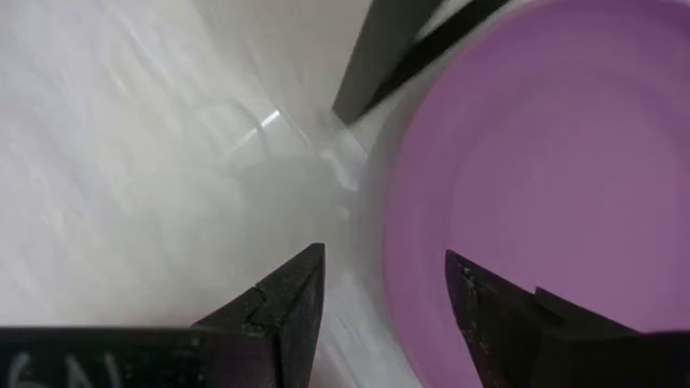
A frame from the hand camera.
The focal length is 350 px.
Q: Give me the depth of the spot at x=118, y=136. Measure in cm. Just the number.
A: 13.8
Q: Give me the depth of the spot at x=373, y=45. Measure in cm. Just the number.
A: 15.0
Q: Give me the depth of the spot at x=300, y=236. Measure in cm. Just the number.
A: 14.9
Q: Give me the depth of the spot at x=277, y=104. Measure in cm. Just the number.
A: 14.7
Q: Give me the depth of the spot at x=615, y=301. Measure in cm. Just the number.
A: 16.5
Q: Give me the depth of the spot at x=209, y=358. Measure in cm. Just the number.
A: 4.0
